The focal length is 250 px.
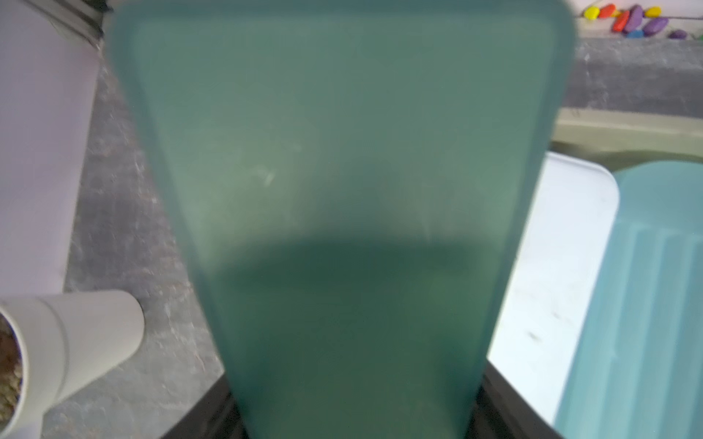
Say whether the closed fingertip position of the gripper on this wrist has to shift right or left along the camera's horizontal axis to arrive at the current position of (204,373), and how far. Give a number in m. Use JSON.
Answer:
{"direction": "left", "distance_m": 0.146}

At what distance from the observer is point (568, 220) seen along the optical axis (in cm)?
13.7

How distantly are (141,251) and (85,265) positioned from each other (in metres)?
0.074

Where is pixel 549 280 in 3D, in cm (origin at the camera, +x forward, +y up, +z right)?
(13.7, -3.3, 10.9)

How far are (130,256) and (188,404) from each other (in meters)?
0.153

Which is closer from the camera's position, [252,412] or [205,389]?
[252,412]

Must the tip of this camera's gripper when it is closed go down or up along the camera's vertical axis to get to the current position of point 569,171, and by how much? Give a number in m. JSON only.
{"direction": "up", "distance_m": 0.074}

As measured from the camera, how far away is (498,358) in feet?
0.457

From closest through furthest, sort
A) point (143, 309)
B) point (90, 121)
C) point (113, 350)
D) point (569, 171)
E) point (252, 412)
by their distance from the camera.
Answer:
point (252, 412)
point (569, 171)
point (113, 350)
point (143, 309)
point (90, 121)

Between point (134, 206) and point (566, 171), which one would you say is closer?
point (566, 171)

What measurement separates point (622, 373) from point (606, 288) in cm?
4.5

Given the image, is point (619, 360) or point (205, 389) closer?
point (619, 360)

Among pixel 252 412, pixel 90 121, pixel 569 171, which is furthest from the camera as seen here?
pixel 90 121

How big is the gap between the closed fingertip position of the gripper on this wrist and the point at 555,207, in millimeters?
133

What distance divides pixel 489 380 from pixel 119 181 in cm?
36.3

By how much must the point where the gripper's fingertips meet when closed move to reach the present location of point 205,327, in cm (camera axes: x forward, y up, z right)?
(14.6, -5.2, -14.6)

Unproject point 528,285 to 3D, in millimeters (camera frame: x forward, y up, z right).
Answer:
(139, -37, 98)

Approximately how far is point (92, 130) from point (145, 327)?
21.4 cm

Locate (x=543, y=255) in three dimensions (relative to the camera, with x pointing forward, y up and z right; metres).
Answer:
(0.138, -0.021, 0.106)

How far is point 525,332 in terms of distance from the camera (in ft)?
0.452

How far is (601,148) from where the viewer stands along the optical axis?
5.88 inches

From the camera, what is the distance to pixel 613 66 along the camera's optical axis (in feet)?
0.631

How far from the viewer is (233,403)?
69 mm

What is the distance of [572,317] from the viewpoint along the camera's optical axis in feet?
0.440

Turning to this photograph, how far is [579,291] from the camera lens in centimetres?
13.4

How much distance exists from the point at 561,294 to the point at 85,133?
467 millimetres

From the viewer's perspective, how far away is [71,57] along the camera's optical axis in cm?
30.2
